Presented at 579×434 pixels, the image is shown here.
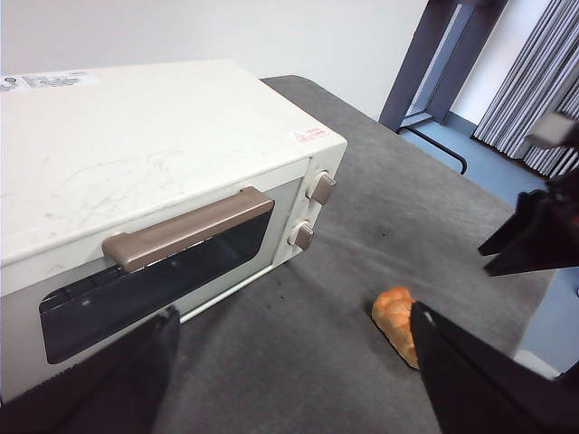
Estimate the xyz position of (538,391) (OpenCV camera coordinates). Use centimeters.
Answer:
(4.3, 3.1, 7.3)

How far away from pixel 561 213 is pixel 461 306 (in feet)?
1.009

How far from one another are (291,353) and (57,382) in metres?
0.412

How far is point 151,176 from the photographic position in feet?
1.006

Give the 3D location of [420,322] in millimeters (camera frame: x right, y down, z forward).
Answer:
(33, 28, 108)

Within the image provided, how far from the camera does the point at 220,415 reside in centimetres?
39.3

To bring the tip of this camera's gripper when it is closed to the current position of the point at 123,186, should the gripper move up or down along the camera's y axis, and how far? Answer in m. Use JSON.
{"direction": "up", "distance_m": 0.049}

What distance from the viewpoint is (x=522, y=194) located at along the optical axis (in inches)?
15.33

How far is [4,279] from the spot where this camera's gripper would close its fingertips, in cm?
19.1

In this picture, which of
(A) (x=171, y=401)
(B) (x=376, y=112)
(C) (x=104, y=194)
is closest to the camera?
(C) (x=104, y=194)

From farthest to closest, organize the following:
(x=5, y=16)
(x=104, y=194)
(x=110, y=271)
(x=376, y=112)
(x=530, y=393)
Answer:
(x=376, y=112) > (x=5, y=16) > (x=110, y=271) > (x=104, y=194) > (x=530, y=393)

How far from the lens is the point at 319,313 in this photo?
1.728 feet

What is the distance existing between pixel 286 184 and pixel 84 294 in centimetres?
20.3

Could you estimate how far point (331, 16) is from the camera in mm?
1119

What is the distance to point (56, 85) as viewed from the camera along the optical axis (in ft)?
1.198

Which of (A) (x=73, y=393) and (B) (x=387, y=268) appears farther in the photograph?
(B) (x=387, y=268)

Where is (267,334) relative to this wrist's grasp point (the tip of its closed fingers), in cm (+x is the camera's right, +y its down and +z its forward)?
(-3.4, 10.9, 34.7)

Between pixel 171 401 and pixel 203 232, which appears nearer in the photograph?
pixel 203 232

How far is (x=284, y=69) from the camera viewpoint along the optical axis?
1090 millimetres

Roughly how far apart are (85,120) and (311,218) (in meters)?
0.272

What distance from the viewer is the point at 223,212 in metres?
0.319

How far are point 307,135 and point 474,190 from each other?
635mm

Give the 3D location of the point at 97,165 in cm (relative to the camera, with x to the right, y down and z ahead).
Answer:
(-14.4, -3.8, 29.9)

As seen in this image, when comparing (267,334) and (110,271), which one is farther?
(267,334)

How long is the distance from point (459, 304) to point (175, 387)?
422mm

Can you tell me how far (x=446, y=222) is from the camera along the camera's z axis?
78.7 cm

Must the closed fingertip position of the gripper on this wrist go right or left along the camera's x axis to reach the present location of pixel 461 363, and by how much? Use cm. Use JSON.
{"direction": "right", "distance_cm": 3.5}
